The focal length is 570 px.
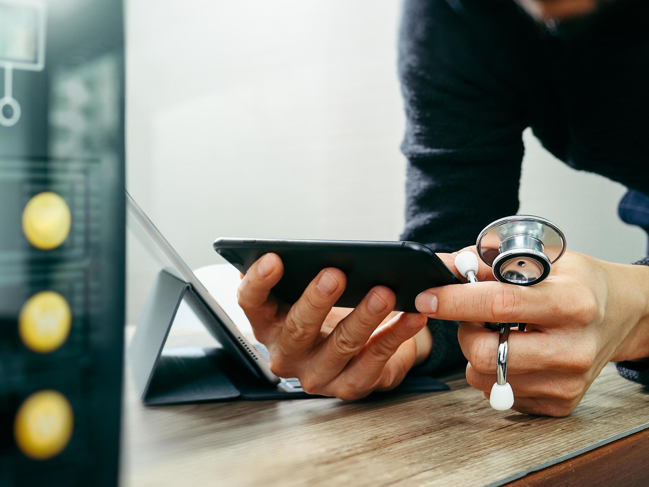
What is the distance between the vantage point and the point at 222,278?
29.0 inches

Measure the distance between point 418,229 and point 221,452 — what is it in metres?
0.55

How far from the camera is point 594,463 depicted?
344 millimetres

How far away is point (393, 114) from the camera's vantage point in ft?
6.70

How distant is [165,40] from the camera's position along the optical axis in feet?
8.40

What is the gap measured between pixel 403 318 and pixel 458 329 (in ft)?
0.15

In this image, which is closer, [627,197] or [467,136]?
[467,136]

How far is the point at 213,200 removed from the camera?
251cm

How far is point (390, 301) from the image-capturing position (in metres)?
0.42

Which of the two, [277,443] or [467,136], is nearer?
[277,443]

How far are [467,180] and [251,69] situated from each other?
177 cm

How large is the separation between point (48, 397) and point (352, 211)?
1.92m

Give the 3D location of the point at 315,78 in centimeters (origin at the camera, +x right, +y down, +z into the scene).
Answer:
(-4, -63, 225)

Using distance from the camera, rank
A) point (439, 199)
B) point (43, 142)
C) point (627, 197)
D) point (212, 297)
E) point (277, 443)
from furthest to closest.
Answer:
point (627, 197) > point (439, 199) > point (212, 297) > point (277, 443) > point (43, 142)

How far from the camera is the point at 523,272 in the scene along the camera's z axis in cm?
39

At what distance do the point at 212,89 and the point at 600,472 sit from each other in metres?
2.39

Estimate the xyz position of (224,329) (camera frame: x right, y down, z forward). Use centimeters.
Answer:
(-8, 7, 45)

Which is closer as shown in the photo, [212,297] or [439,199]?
[212,297]

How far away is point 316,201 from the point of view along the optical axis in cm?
223

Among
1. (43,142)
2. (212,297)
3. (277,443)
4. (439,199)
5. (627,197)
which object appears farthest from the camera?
(627,197)

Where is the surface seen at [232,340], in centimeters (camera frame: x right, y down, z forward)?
(-7, 8, 46)

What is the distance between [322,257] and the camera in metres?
0.39

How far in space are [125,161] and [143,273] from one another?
2339 millimetres
